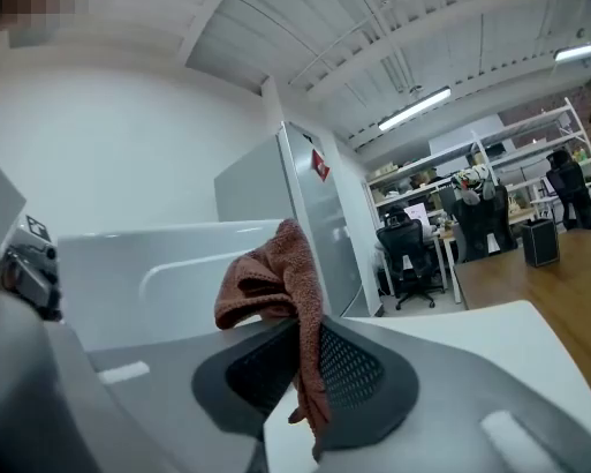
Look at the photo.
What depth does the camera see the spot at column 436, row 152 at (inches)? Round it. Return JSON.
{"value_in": 111}
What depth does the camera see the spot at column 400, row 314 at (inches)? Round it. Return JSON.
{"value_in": 63}
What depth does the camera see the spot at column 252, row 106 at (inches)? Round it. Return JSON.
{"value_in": 60}
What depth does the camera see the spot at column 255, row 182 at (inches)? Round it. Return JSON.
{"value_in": 31}
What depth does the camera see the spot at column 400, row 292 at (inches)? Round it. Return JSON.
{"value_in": 79}
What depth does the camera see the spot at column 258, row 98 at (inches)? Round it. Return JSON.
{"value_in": 63}
